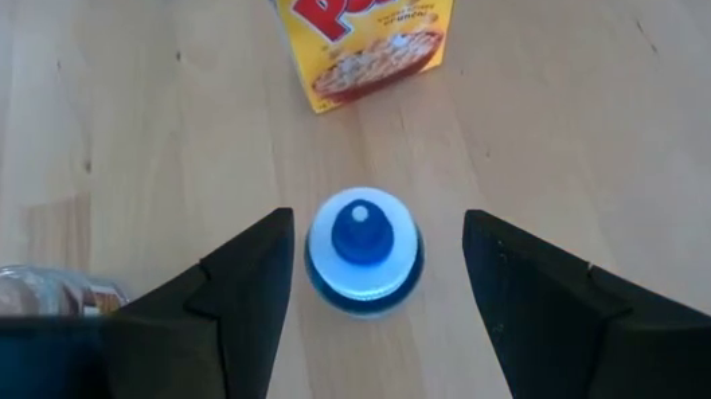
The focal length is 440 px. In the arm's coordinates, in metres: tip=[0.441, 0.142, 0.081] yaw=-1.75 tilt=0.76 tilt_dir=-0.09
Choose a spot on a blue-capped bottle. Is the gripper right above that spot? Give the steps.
Blue-capped bottle: pixel (364, 249)
Where the gripper would land: (384, 228)
Error right in the picture ~ -0.005 m
Error up in the picture ~ -0.006 m
Picture right, in the arm's axes = (cos(yaw), sin(yaw)) = (cos(-1.75), sin(-1.75)) = (-0.178, -0.984)
Picture up, in the arm's axes = (-sin(yaw), cos(yaw)) = (0.984, -0.178)
Move = error right * picture right + error up * picture up = -0.005 * (-0.178, -0.984) + (-0.006) * (0.984, -0.178) = (-0.005, 0.006) m
New position = tip + move = (0.441, 0.142) + (-0.005, 0.006) = (0.436, 0.148) m
Distance to move = sqrt((-0.005)**2 + 0.006**2) = 0.008 m
Lined up (within 0.02 m)? 0.008 < 0.02, so yes
